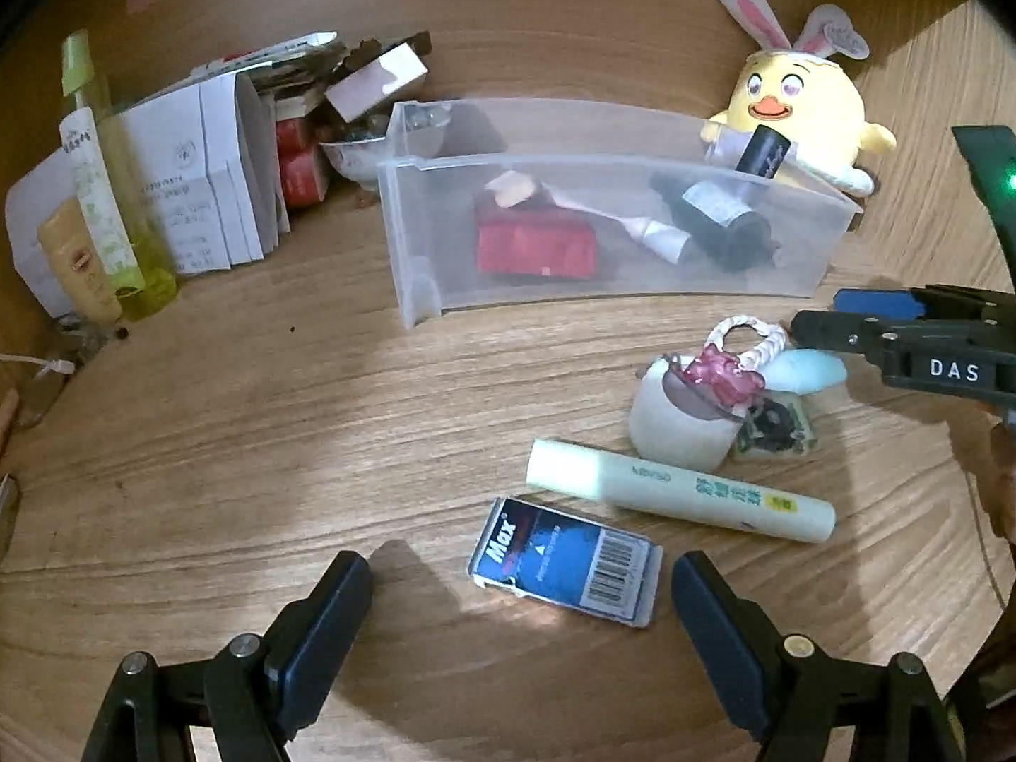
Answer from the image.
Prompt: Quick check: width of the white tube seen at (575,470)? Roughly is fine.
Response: 15 mm.

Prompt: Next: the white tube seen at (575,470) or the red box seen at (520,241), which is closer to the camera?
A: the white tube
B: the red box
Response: A: the white tube

